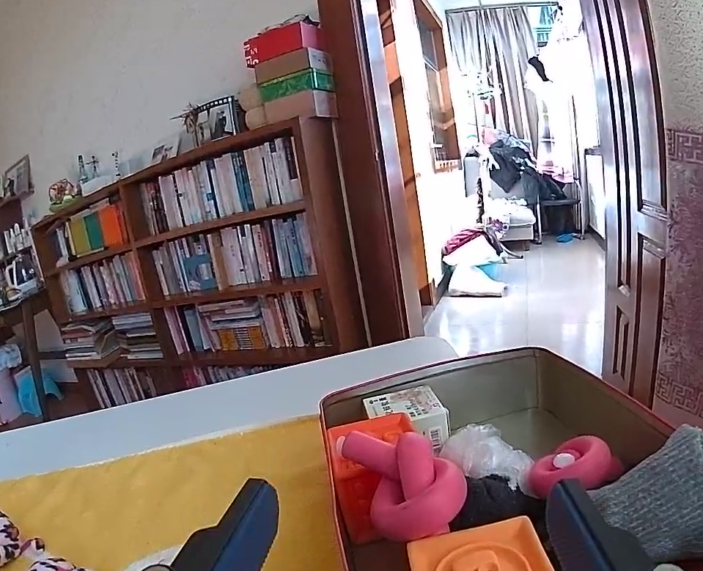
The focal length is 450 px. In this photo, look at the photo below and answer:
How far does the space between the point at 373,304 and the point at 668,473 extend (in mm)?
1478

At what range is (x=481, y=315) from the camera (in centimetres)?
260.0

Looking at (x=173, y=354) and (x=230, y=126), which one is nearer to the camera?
(x=230, y=126)

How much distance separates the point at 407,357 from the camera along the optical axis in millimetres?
502

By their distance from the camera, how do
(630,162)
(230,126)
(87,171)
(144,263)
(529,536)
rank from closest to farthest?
1. (529,536)
2. (630,162)
3. (230,126)
4. (144,263)
5. (87,171)

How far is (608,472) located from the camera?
0.182 m

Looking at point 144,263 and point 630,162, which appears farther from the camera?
point 144,263

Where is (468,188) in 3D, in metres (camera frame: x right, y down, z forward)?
(1.059, -0.930, 4.067)

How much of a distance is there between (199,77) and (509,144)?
356.5 centimetres

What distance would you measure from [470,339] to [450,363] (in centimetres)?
208.1

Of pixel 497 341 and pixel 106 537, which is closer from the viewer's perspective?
pixel 106 537

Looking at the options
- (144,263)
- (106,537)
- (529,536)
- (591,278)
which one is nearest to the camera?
(529,536)

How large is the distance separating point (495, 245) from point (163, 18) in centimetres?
259.1

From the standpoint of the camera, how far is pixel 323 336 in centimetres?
153.0

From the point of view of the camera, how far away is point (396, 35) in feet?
7.761

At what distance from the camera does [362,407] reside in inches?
12.37

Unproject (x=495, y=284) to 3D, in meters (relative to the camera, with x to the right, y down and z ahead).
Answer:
(0.959, -0.025, 2.914)

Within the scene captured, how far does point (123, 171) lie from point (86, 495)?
5.944ft

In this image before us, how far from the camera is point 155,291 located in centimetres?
172.2

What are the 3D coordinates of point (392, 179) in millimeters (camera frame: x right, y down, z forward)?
(135, -373, 1542)

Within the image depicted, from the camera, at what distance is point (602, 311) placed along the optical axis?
2.357 metres

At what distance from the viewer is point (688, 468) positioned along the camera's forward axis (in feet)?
0.392

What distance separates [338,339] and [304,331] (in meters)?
0.144
